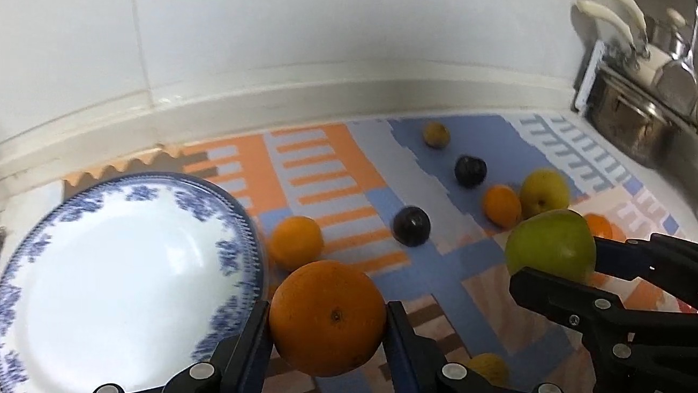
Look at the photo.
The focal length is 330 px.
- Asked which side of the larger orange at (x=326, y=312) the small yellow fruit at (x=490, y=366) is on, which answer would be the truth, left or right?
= right
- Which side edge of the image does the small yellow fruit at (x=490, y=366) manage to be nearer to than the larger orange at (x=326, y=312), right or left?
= right
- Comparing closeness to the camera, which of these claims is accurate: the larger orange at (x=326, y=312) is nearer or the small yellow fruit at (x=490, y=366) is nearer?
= the larger orange is nearer
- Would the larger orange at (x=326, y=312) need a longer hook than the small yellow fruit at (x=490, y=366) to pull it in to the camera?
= no
